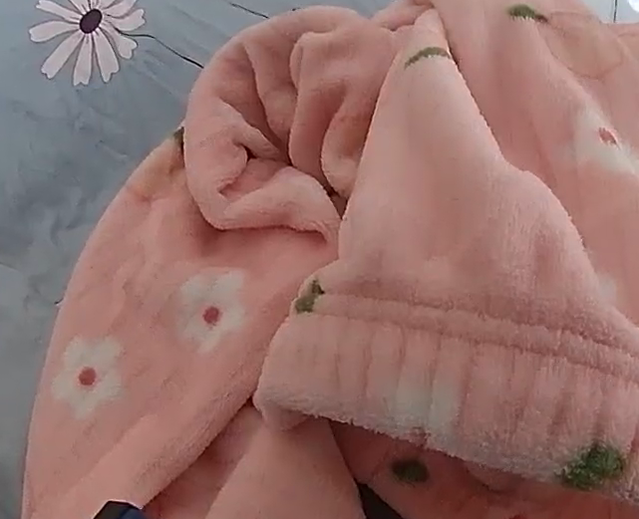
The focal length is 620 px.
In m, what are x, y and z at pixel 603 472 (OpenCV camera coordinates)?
(0.052, 0.039, 0.100)

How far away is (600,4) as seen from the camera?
3.743 feet

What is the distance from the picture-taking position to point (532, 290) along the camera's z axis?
0.368 feet

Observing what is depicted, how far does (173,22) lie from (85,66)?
0.397 ft

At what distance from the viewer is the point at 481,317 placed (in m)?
0.116

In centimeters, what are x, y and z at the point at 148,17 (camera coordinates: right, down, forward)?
(-17.1, -23.8, 56.1)

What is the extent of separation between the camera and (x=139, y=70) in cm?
51.9

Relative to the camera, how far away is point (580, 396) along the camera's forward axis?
0.105 meters

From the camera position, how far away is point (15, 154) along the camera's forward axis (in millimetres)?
417

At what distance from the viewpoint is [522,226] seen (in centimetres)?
11.7

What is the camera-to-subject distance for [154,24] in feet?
1.833

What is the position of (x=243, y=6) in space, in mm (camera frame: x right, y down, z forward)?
(-88, -279, 642)

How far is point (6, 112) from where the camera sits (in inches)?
16.85
